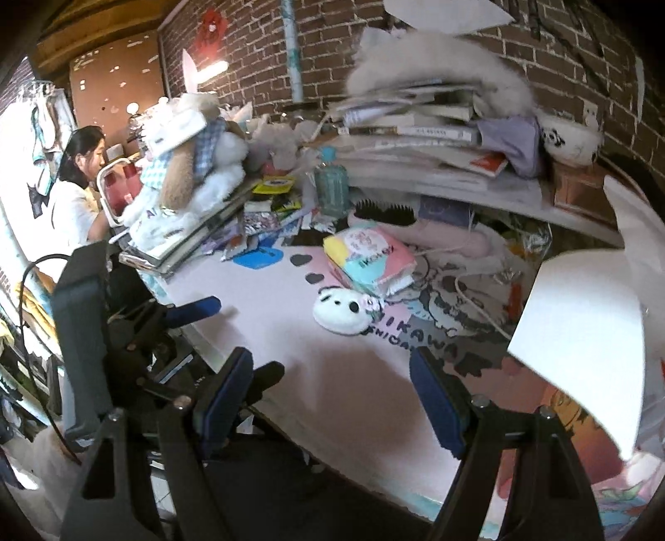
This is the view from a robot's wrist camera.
> i need the depth for the white round panda puff near [340, 311]
Report lengths in cm. Round it.
23
> Find the true width of the white round panda puff near [340, 311]. Report lengths in cm. Round it.
4
> Estimate how far from the lens the tissue pack is. Report lengths in cm. Round it.
23
> How much distance lies between the tissue pack near [373, 264] and the white round panda puff near [340, 311], point to point? Report lengths in cm. Round it.
5
